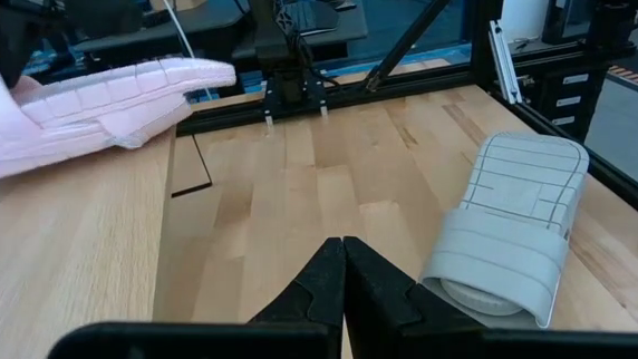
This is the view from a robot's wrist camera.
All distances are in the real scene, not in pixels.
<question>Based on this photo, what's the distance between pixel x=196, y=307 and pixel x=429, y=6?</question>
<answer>Around 60.0 centimetres</answer>
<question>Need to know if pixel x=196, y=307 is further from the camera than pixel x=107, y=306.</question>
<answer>Yes</answer>
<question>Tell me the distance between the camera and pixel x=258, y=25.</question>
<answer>Around 60.0 centimetres</answer>
